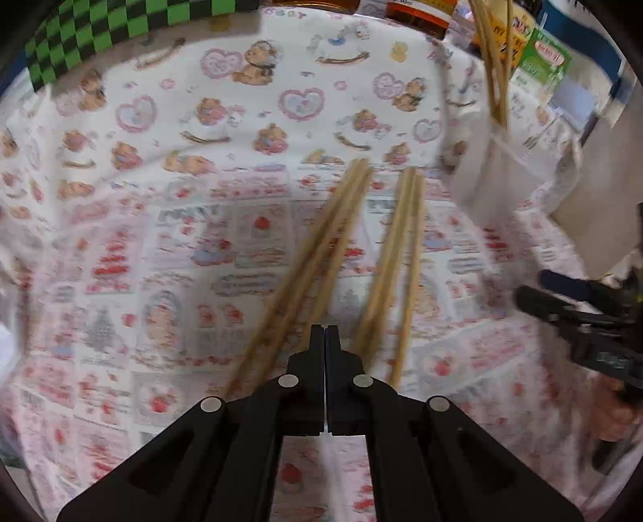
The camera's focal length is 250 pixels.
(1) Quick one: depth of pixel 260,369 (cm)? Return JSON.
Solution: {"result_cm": 12.5}
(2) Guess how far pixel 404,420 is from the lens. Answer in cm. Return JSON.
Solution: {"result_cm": 5.7}
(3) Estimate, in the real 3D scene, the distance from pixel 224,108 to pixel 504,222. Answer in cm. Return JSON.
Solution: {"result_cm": 30.8}
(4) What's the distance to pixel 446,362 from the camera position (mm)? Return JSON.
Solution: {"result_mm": 139}
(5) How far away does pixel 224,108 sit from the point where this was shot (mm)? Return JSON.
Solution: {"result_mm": 148}
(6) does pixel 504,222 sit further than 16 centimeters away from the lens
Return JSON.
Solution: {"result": true}
